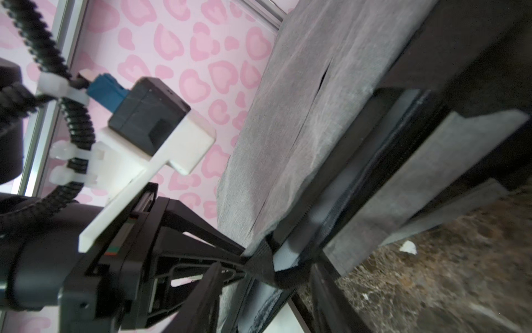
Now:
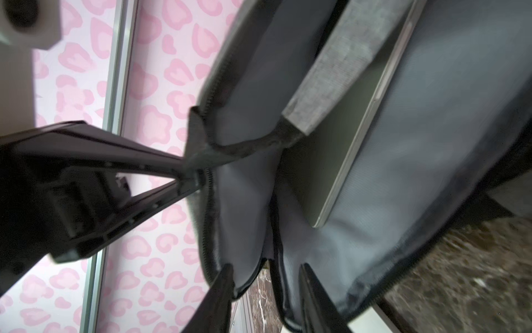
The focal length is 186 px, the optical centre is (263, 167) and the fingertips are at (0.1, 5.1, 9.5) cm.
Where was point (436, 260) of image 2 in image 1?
[342, 278]
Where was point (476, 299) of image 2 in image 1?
[362, 309]
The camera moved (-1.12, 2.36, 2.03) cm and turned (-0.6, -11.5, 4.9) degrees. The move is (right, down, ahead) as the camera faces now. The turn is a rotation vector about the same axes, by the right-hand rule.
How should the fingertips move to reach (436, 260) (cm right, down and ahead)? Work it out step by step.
Match in image 1: (342, 278)
Lens distortion: small
With the camera's turn undone = (342, 278) rotated by (0.6, 11.5, -4.9) degrees = (401, 279)
Shift in x = 401 - 436 = -35 px
Pixels from centre = 401 - 263 = 138 px
Depth = (focal length * move right - pixels from centre * move ahead) / shift = (186 * (-1.12) - 138 * 2.03) / (-35) = (-208.32 - 280.14) / (-35) = -488.46 / (-35) = 14.0 cm
Right of the camera ≈ 13.0 cm
Down from the camera ≈ 6.5 cm
Offset = (right, down, depth) - fingertips = (13.0, 6.5, 14.0) - (0.1, 5.1, 9.5) = (12.9, 1.4, 4.5) cm
Would the fingertips close on that exact spot? no
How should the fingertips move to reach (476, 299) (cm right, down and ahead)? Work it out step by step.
Match in image 1: (362, 309)
Lens distortion: small
With the camera's turn undone = (362, 309) rotated by (0.6, 11.5, -4.9) degrees = (430, 315)
Shift in x = 430 - 476 = -46 px
Pixels from centre = 430 - 263 = 167 px
Depth = (focal length * move right - pixels from centre * move ahead) / shift = (186 * (-1.12) - 167 * 2.03) / (-46) = (-208.32 - 339.01) / (-46) = -547.33 / (-46) = 11.9 cm
Right of the camera ≈ 13.7 cm
Down from the camera ≈ 7.9 cm
Offset = (right, down, depth) - fingertips = (13.7, 7.9, 11.9) - (0.1, 5.1, 9.5) = (13.6, 2.8, 2.4) cm
Would the fingertips close on that exact spot? no
